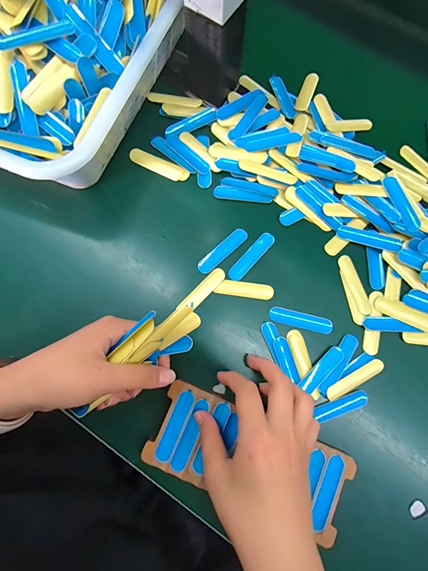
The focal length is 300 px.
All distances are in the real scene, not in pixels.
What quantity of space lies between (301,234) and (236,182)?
0.09 m

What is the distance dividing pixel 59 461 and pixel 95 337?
0.399ft

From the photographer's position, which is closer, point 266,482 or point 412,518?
point 266,482

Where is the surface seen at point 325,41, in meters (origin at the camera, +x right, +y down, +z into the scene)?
(0.266, -0.583, 0.730)

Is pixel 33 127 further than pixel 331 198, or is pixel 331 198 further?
pixel 331 198

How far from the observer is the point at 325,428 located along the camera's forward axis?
0.28 metres

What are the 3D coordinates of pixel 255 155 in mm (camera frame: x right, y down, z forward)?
(45, -141, 332)

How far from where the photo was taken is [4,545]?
18.6 centimetres

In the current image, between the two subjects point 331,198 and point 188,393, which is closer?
point 188,393

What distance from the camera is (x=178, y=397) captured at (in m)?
0.28

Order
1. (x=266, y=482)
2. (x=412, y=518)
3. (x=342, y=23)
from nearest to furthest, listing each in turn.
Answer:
(x=266, y=482) < (x=412, y=518) < (x=342, y=23)

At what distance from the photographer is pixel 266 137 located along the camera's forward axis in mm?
335

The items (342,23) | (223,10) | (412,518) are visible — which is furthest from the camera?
(342,23)

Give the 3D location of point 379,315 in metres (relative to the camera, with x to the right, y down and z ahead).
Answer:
(0.165, 0.030, 0.303)

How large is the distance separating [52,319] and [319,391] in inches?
10.75

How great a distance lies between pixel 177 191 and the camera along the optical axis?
334 millimetres

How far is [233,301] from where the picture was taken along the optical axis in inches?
12.20

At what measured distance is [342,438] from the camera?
0.932 feet

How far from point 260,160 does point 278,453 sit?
0.28 meters

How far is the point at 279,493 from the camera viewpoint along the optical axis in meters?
0.20

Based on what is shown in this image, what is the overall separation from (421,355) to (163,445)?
0.26m

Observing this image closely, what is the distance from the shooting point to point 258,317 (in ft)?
1.00

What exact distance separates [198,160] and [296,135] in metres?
0.11
